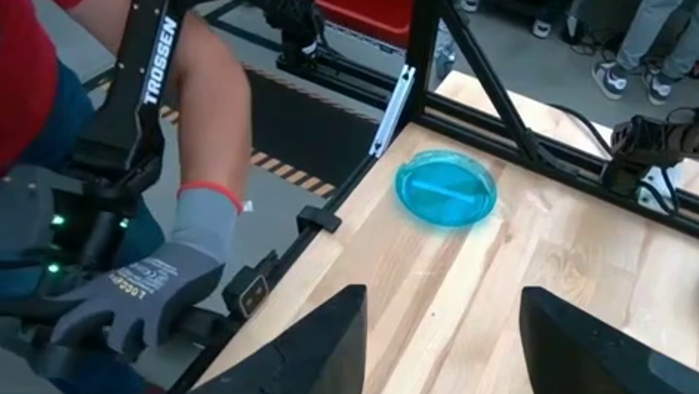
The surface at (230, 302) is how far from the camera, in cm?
around 56.3 centimeters
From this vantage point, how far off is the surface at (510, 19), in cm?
around 277.9 centimeters
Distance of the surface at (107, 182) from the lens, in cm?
around 40.8 centimeters
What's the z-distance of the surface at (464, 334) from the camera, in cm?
around 57.5 centimeters
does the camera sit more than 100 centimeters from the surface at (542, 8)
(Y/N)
Y
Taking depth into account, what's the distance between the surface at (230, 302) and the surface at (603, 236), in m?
around 0.534 meters
